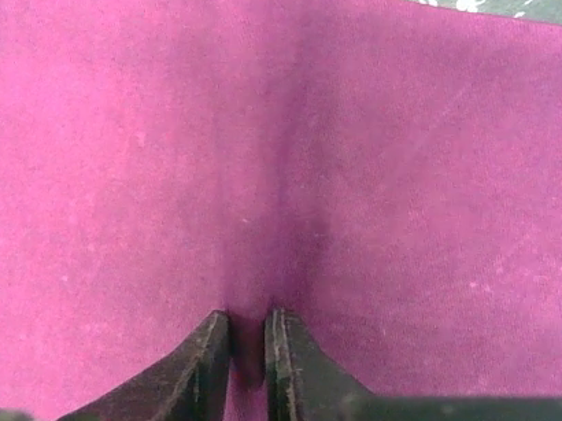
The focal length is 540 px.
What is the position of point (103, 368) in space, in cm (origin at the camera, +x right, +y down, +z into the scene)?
(-5.1, 4.5, 14.9)

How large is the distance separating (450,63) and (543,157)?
0.104ft

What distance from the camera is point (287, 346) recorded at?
4.31 inches

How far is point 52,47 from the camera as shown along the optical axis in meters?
0.144

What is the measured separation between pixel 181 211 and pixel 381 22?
0.069 metres

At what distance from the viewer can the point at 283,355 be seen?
10.3 cm

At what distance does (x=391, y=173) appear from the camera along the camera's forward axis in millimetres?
136

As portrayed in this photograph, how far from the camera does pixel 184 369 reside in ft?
0.309

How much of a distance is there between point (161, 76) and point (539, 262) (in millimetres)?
107

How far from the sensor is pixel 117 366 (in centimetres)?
14.9

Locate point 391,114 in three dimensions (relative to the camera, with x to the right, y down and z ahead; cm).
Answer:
(2.7, -2.3, 13.6)

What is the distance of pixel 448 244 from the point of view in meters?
0.136

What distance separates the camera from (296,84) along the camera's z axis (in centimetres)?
13.7

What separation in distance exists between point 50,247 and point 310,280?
0.072 m

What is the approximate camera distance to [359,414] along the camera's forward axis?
0.036 metres

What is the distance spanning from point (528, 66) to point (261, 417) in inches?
4.35

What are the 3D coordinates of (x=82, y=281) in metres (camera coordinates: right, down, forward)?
(-0.055, 0.020, 0.148)
